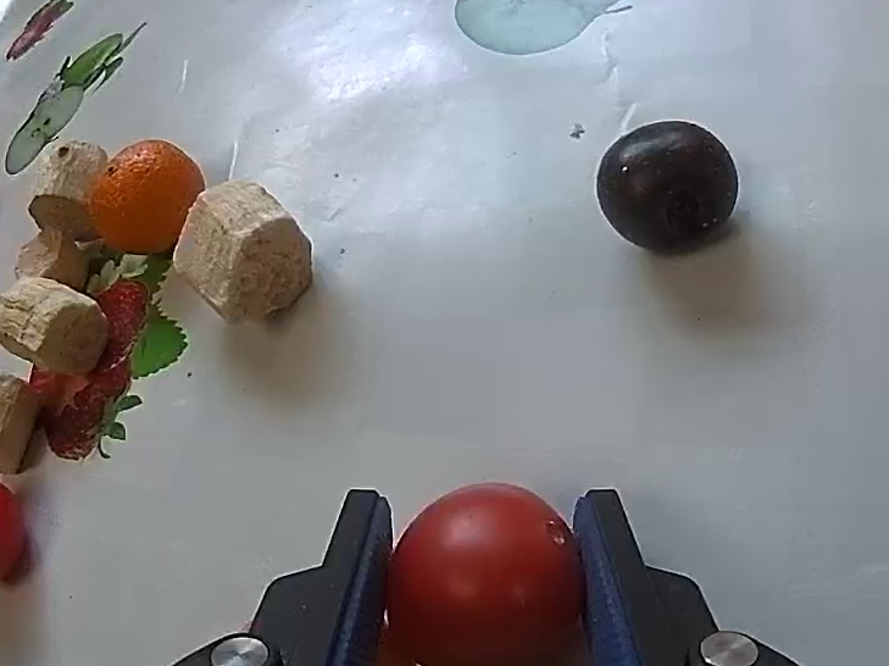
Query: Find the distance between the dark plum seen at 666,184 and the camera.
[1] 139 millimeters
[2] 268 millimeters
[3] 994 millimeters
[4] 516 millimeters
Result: [1] 139 millimeters
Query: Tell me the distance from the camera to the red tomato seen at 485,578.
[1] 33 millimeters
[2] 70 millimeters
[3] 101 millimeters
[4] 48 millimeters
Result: [3] 101 millimeters
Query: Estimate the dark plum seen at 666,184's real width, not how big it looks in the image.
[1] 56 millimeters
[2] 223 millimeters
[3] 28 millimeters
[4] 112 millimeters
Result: [3] 28 millimeters
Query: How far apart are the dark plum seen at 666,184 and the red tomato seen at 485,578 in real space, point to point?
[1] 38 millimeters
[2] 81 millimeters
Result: [2] 81 millimeters
